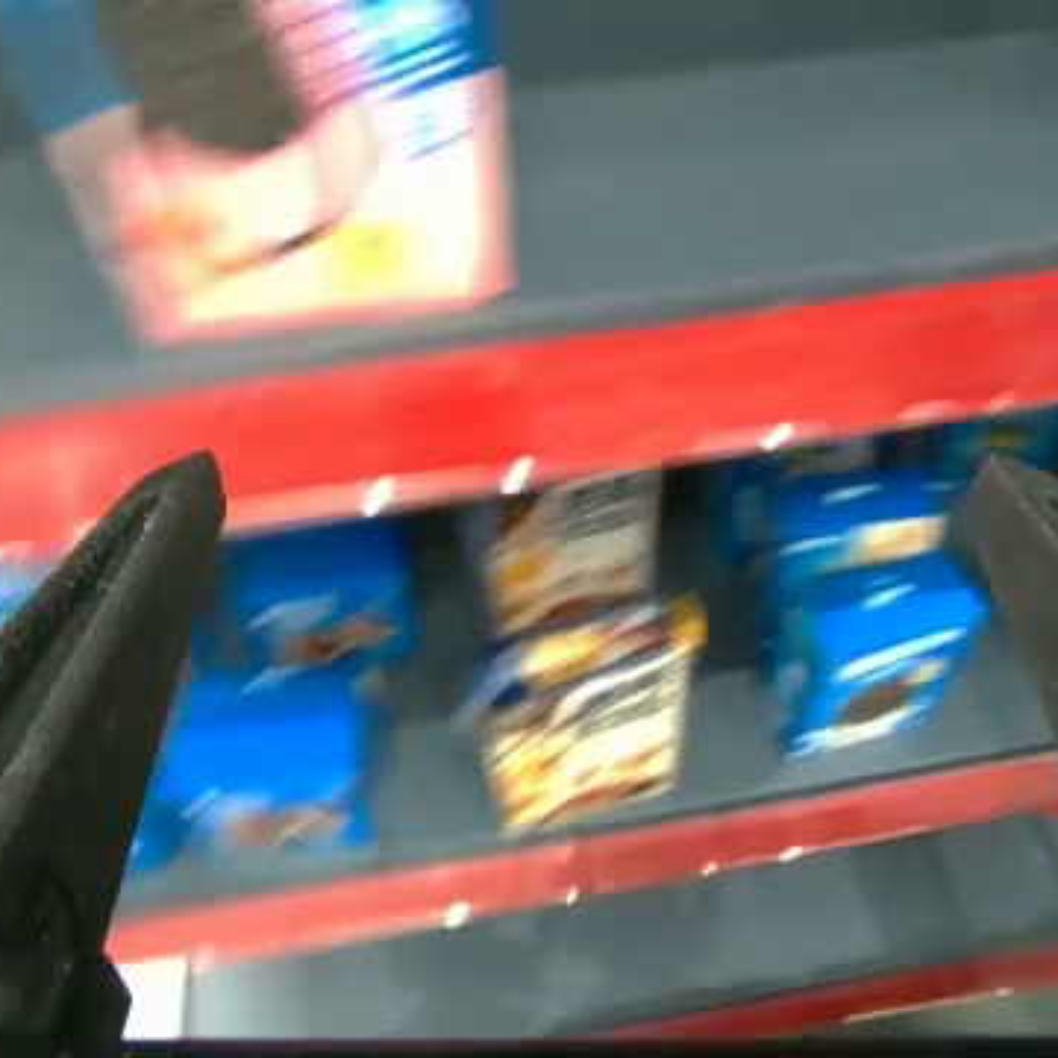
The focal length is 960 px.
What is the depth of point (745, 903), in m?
0.944
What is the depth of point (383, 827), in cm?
58.6
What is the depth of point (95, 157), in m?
0.223
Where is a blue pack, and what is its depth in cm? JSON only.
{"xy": [883, 621], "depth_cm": 52.5}
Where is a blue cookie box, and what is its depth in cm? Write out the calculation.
Location: (321, 574)
Endpoints: (234, 607), (412, 585)
Apparent size = √((412 - 234)² + (607 - 585)²) = 179 px
Real size ≈ 11.1 cm
Distance from the camera = focal length × real size / apparent size = 960 × 11.1 / 179 = 59.5 cm
